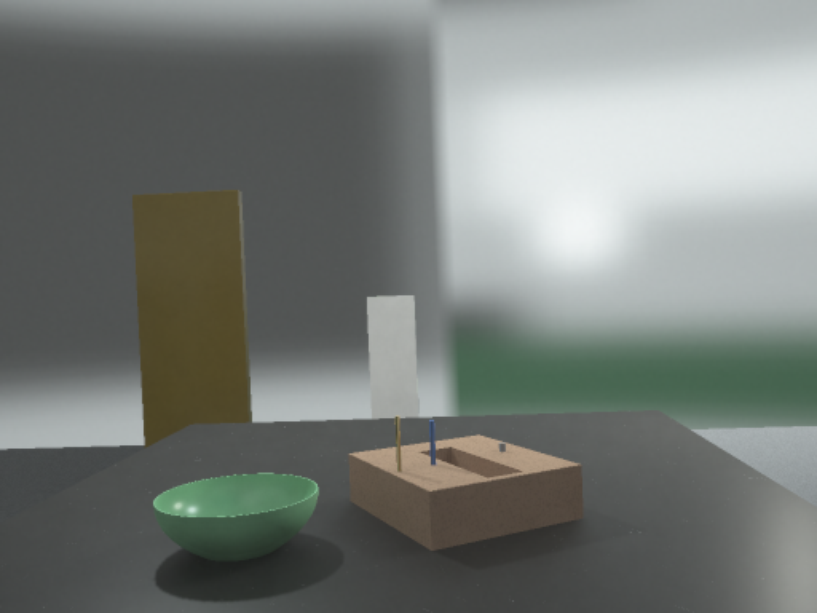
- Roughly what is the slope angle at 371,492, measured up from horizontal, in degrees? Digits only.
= 90
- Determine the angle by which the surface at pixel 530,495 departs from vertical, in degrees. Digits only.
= 0
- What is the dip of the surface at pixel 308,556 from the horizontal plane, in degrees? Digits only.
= 0
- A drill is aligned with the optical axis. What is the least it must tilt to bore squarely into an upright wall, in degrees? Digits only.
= 1
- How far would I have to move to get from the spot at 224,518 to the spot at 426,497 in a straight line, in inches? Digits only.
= 7
